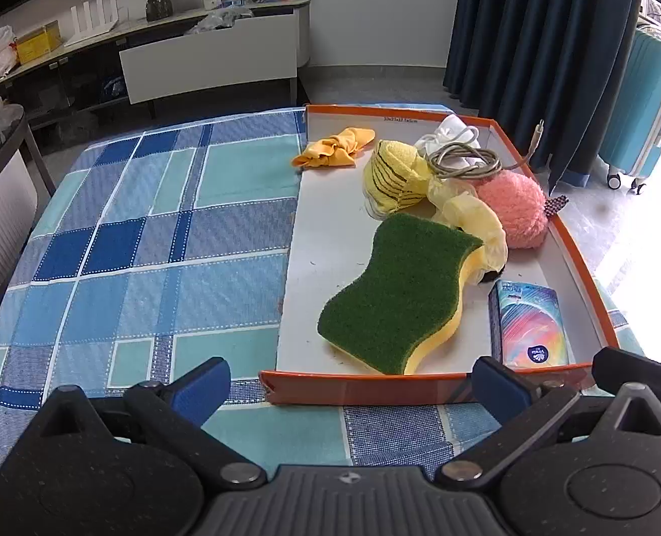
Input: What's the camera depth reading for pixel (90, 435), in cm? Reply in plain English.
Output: It's roughly 6.3 cm from the lens.
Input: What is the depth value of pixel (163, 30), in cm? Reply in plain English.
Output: About 102.9 cm from the camera.
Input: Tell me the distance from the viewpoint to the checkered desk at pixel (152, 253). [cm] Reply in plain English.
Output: I'd say 31.8 cm.
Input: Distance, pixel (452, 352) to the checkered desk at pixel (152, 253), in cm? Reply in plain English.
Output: Close to 26.6 cm.
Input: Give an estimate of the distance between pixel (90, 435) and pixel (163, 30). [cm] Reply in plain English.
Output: It's about 139.9 cm.
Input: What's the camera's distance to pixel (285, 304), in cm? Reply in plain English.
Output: Depth: 27.6 cm.
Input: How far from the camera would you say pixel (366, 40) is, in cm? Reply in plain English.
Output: About 152.7 cm from the camera.
